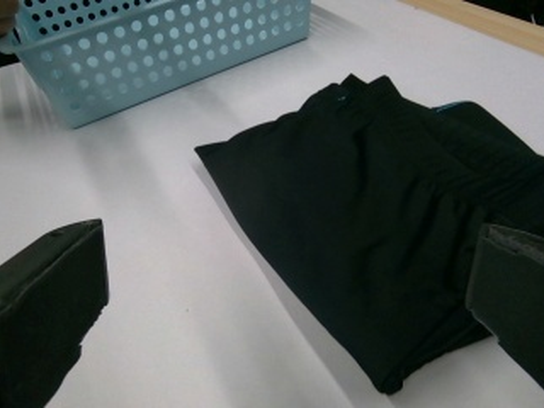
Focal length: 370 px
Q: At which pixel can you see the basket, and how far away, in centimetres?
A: x=170, y=48, 32.8 centimetres
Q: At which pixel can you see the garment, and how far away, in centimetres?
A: x=415, y=211, 21.6 centimetres
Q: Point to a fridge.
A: This photo doesn't show any fridge.
